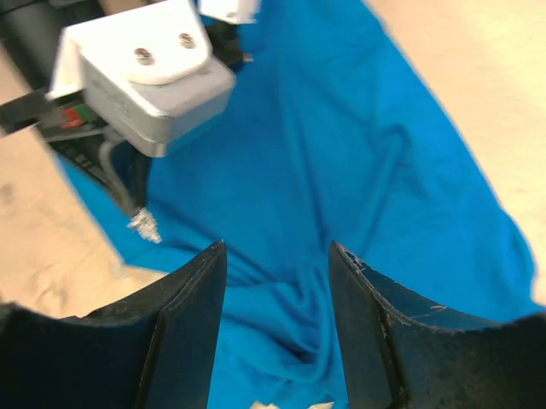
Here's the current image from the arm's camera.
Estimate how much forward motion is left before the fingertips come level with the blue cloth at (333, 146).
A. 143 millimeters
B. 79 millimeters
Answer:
A
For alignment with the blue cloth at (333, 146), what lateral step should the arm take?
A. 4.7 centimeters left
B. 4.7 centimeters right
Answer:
B
